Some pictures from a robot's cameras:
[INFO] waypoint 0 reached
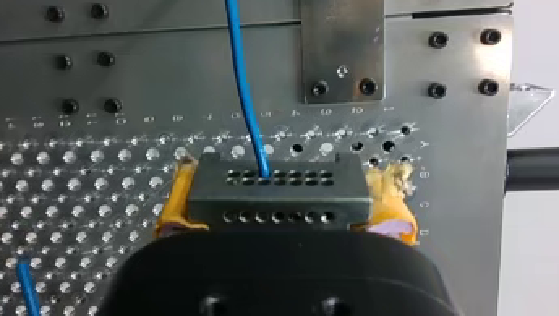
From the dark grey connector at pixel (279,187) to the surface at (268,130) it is 21.1cm.
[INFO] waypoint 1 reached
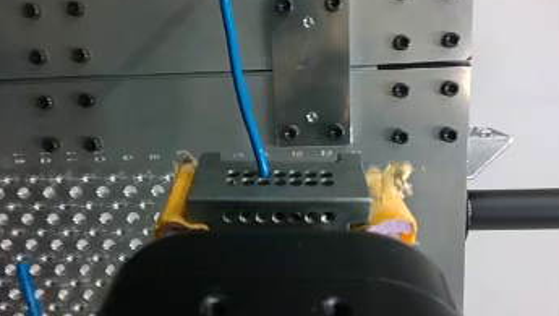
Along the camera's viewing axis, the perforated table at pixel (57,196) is 35.5cm out.
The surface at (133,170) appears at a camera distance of 34.6cm.
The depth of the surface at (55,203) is 35.6cm.
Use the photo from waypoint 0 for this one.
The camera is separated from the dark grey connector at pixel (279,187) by 11.5cm.
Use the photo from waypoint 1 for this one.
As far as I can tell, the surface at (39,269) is 37.2cm from the camera.
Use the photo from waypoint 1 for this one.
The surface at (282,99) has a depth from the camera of 32.3cm.
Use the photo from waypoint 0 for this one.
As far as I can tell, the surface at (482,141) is 31.2cm from the camera.
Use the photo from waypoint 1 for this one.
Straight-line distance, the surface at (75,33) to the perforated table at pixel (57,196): 11.8cm.
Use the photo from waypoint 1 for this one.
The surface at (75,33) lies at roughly 32.9cm from the camera.
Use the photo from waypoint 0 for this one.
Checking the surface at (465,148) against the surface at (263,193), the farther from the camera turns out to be the surface at (465,148).
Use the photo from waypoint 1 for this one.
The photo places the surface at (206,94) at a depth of 33.0cm.
